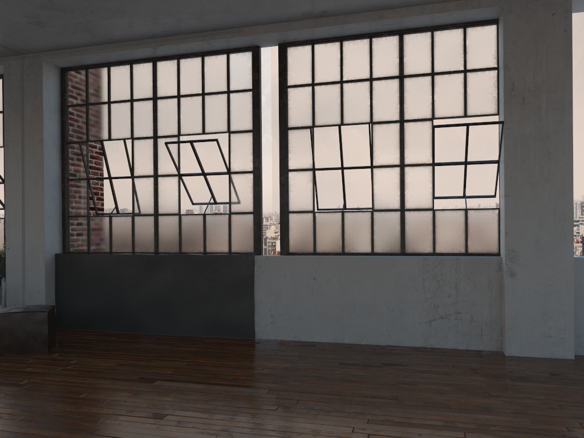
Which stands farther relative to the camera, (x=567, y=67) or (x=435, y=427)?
(x=567, y=67)

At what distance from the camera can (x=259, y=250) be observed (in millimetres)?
5516

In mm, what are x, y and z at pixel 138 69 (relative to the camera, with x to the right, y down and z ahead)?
(-1796, -1914, 5929)

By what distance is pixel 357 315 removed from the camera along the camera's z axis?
5.12 meters

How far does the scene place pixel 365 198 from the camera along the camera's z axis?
211 inches

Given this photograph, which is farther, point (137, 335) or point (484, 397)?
point (137, 335)

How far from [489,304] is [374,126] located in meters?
2.09

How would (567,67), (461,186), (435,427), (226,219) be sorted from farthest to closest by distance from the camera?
(226,219) > (461,186) > (567,67) > (435,427)

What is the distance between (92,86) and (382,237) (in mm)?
3909

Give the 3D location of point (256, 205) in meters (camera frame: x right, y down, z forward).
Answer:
(-0.39, -0.31, 5.52)

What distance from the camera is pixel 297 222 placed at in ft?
17.8

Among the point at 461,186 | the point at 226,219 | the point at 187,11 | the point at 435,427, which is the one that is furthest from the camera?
the point at 226,219

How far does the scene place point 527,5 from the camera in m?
4.51

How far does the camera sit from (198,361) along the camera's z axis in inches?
176

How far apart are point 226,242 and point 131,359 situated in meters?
1.65

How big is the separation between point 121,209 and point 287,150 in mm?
2242

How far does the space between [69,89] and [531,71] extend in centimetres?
515

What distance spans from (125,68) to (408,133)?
3.40m

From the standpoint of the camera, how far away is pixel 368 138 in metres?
5.12

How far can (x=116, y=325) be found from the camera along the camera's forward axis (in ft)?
19.2

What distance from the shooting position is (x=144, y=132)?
5.92m

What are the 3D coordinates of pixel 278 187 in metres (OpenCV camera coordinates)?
(-0.89, -3.05, 33.73)

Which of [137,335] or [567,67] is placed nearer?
[567,67]
